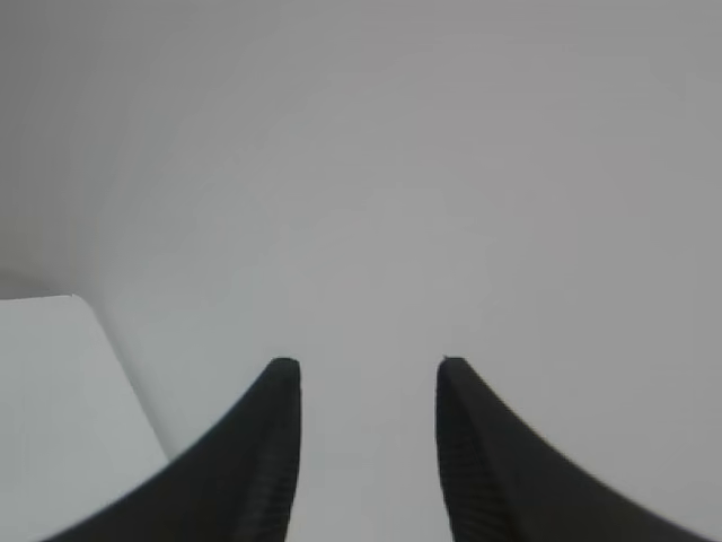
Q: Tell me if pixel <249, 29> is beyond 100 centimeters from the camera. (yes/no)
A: no
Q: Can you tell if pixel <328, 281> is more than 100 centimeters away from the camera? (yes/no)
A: no
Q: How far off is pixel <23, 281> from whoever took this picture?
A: Roughly 74.0 centimeters from the viewpoint.
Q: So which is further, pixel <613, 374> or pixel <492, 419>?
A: I think pixel <613, 374>.
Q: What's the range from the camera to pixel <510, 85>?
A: Maybe 51.1 centimeters.
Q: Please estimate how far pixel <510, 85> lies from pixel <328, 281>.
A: Roughly 26.1 centimeters in a straight line.
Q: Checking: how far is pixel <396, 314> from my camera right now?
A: Roughly 57.1 centimeters.
